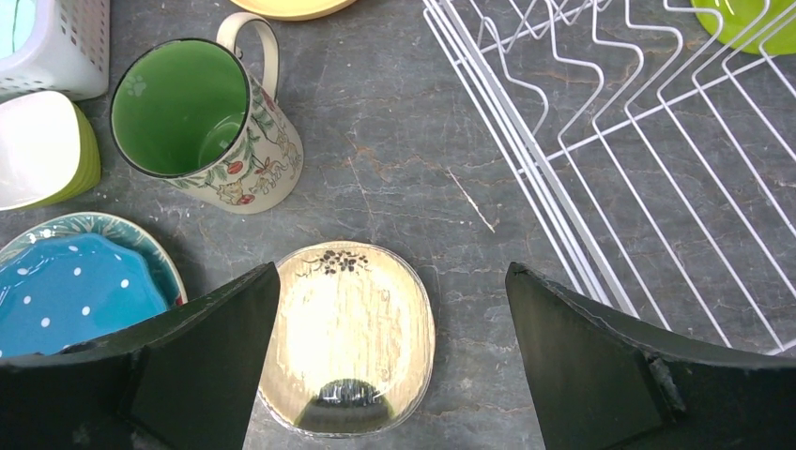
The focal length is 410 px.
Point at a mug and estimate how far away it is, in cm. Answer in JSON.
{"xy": [203, 131], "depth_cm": 35.7}
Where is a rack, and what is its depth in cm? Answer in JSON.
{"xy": [636, 114], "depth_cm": 34.4}
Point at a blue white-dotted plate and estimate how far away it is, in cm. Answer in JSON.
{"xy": [78, 290], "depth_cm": 34.1}
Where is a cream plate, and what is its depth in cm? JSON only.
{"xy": [346, 372], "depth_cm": 32.6}
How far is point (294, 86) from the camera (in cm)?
38.5
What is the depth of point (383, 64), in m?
0.380
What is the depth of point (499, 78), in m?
0.364
